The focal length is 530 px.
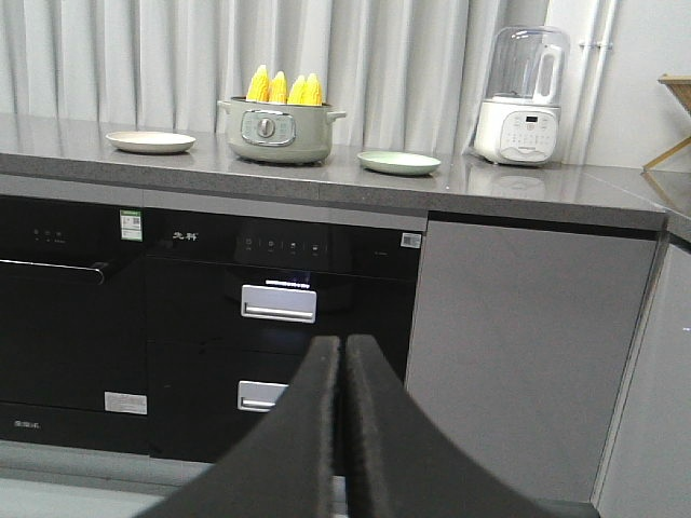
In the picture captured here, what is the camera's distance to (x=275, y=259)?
3.761 feet

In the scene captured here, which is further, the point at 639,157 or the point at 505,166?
the point at 639,157

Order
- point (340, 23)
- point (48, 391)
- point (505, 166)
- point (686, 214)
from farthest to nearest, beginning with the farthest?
point (340, 23)
point (505, 166)
point (48, 391)
point (686, 214)

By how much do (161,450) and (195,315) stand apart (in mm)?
384

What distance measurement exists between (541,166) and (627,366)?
616mm

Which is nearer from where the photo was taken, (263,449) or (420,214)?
(263,449)

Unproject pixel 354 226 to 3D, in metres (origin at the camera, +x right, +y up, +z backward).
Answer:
(0.021, 0.035, -1.121)

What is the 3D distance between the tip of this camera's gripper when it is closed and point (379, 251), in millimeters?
1017

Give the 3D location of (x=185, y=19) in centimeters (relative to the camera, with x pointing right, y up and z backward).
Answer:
(-48.9, 68.4, -164.8)

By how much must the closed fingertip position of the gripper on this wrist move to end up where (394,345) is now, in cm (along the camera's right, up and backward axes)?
(11.1, -20.1, -107.1)

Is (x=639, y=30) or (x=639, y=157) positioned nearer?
(x=639, y=30)

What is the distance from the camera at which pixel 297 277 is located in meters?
1.154

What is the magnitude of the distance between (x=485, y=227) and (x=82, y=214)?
853 millimetres

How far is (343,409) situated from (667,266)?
3.766 feet

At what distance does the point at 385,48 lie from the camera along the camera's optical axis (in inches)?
63.05

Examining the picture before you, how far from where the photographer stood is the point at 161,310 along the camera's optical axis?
47.38 inches

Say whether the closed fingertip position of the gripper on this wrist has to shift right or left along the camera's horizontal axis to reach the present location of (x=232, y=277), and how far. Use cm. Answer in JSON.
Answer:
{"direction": "left", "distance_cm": 24.6}

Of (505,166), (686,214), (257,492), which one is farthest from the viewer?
(505,166)

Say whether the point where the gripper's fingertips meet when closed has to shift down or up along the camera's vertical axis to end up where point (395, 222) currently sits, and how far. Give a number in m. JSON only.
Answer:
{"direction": "up", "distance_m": 0.071}

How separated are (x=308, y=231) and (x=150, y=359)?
490 millimetres

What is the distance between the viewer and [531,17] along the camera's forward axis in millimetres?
1553

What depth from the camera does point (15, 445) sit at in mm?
1328

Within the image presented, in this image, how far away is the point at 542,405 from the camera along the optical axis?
47.73 inches

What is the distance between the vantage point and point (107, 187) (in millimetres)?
1131

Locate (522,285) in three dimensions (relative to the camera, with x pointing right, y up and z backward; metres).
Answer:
(0.372, -0.090, -1.125)

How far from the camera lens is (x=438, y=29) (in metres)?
1.568

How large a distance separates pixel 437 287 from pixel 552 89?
69.2 cm
